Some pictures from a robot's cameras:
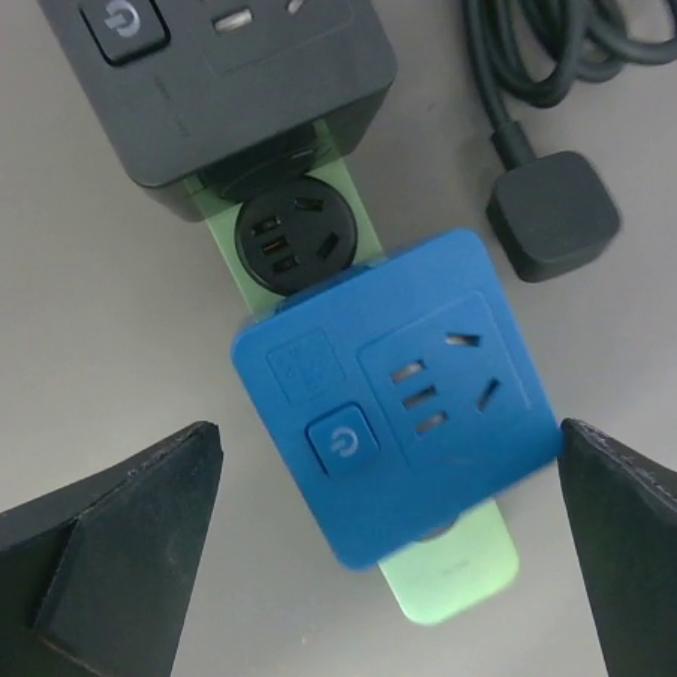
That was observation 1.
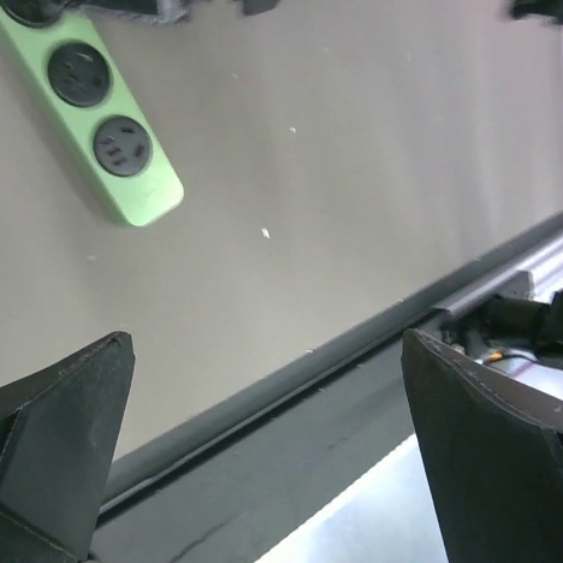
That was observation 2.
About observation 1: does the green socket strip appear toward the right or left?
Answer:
right
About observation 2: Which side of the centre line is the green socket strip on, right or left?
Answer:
left
